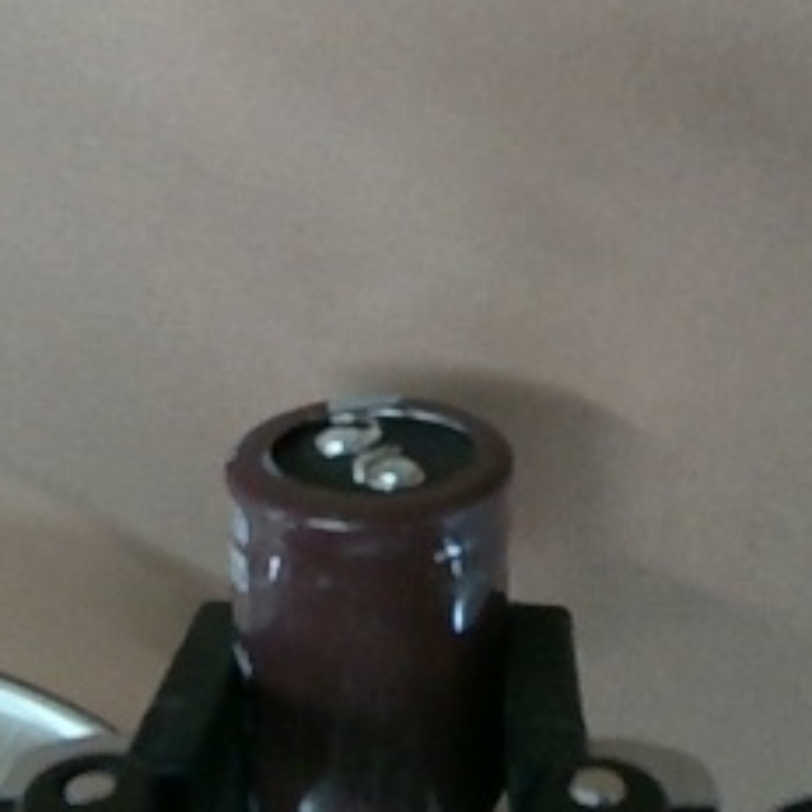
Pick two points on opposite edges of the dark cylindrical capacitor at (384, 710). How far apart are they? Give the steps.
Real size ≈ 2.6 cm
Endpoints: (250, 710), (498, 710)
Size in pixels = 498 − 250 = 248 px
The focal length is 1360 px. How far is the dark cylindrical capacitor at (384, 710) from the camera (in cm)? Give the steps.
Depth = focal length × real size ÷ size in pixels = 1360 × 2.6 ÷ 248 = 14.3 cm
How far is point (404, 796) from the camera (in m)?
0.136
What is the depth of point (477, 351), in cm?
17.0
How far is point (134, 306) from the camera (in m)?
0.176
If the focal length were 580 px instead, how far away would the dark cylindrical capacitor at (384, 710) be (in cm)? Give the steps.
Depth = focal length × real size ÷ size in pixels = 580 × 2.6 ÷ 248 = 6.1 cm
